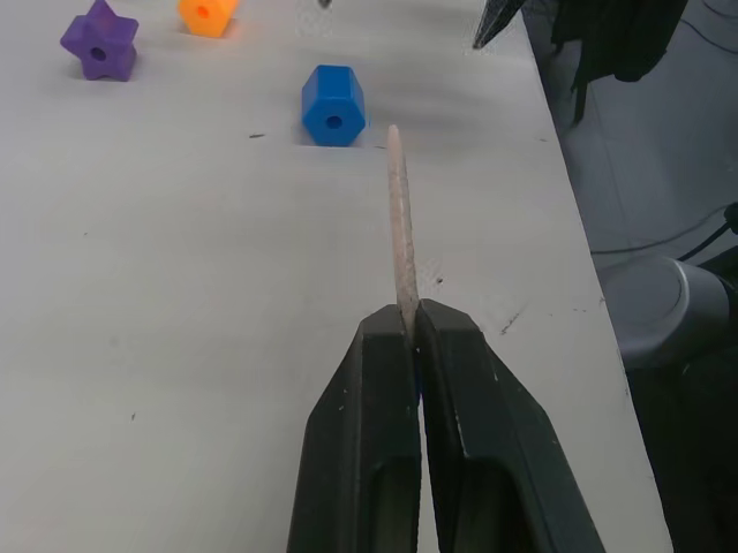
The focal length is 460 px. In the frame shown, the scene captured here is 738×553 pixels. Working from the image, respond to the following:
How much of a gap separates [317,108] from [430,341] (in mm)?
169

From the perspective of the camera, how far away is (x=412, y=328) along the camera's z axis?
9.3cm

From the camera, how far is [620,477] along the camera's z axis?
14.8cm

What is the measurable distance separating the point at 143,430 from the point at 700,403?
0.345 m

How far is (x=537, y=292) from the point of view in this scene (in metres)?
0.189

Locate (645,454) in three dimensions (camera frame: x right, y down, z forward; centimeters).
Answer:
(9.4, 6.1, 15.3)

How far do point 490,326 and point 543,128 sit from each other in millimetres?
147

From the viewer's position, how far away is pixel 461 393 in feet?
0.217

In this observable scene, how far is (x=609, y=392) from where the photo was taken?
0.165m

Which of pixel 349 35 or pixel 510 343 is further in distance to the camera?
pixel 349 35

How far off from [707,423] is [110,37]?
1.395ft

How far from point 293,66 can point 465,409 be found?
0.861 feet

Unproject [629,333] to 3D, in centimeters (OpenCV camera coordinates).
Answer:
(20.3, 4.7, 35.4)

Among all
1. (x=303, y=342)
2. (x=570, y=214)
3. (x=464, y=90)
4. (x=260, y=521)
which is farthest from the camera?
(x=464, y=90)

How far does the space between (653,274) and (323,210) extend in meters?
0.298

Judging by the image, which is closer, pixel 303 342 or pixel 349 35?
pixel 303 342

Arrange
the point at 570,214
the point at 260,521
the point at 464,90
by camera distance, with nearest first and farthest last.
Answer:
the point at 260,521
the point at 570,214
the point at 464,90

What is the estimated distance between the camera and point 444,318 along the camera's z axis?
0.084m

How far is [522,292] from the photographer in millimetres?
189

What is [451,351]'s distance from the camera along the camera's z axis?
0.240 ft

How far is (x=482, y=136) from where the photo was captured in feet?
0.828

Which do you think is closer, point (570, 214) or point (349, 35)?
point (570, 214)

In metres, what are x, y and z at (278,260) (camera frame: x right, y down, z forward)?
(-0.036, -0.005, 0.183)
